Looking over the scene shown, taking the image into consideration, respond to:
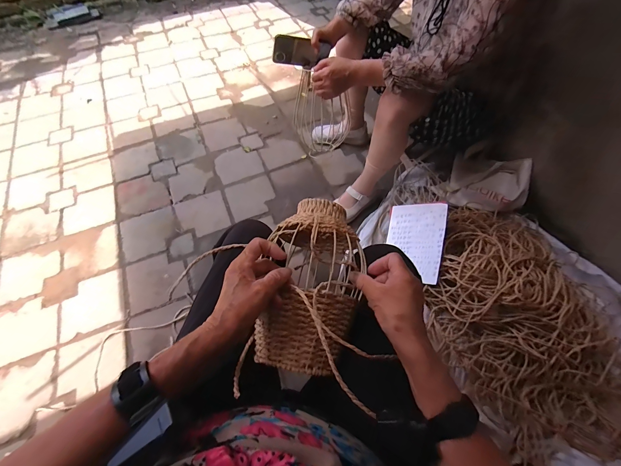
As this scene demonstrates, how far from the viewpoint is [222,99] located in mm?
1502

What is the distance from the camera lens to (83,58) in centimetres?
174.5

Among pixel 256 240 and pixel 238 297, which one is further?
pixel 256 240

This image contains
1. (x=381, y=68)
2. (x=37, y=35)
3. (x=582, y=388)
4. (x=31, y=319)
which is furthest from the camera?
(x=37, y=35)

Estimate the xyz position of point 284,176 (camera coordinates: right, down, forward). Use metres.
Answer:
(-0.112, -0.245, 1.215)

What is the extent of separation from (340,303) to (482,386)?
63.4 cm

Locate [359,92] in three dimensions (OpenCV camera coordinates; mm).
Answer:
(195, -562, 1121)

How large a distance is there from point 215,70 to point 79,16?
1268 millimetres

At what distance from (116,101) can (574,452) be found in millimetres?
2245

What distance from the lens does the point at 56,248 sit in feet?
3.418

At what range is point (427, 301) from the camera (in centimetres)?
85.7

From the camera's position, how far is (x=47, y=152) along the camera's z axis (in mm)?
1307

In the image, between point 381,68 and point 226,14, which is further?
point 226,14

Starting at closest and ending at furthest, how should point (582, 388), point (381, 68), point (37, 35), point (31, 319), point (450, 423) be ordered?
point (450, 423), point (381, 68), point (582, 388), point (31, 319), point (37, 35)

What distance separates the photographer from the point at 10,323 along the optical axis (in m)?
0.916

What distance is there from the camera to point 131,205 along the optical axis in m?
1.133

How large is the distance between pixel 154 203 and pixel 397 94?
981 millimetres

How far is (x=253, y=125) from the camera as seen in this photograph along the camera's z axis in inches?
54.38

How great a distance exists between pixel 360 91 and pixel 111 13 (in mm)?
2153

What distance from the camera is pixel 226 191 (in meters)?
1.174

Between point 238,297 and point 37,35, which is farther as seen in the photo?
point 37,35

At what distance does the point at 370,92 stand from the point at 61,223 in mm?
1320

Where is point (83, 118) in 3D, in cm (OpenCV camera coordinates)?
(-114.9, -57.8, 141.9)
